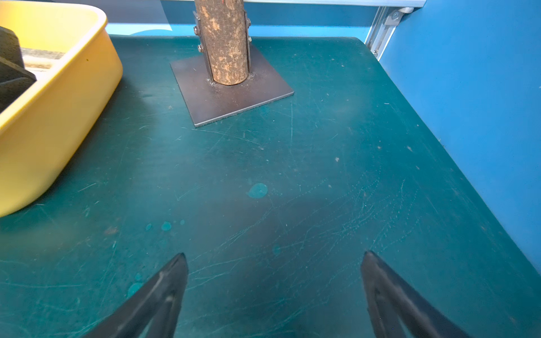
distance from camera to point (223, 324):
136 mm
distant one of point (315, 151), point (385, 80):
Point (385, 80)
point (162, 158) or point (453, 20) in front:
Point (162, 158)
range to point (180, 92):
273 mm
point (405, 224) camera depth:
187 mm
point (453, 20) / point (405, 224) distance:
283 mm
